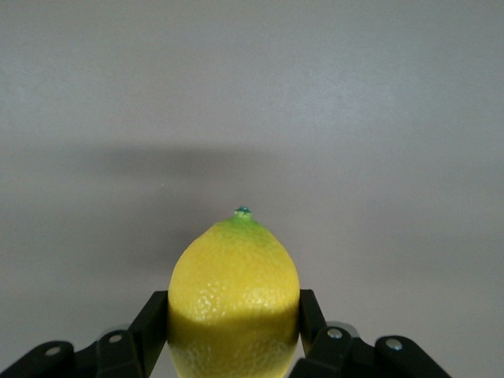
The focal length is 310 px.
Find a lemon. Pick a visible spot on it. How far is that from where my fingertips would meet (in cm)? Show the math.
Where the fingertips would meet: pixel (233, 301), depth ≈ 16.4 cm
Lemon: pixel (233, 290), depth ≈ 12.1 cm
Ahead = object depth − fingertip depth = 12.1 − 16.4 = -4.3 cm
Right of the fingertips ≈ 0.3 cm
Down from the fingertips ≈ -2.0 cm
Straight-line distance = √(ahead² + right² + down²) = √((-4.3)² + 0.3² + (-2.0)²) = 4.8 cm
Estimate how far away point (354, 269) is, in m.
0.331
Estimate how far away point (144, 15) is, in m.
0.281
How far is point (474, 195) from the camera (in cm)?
31.1
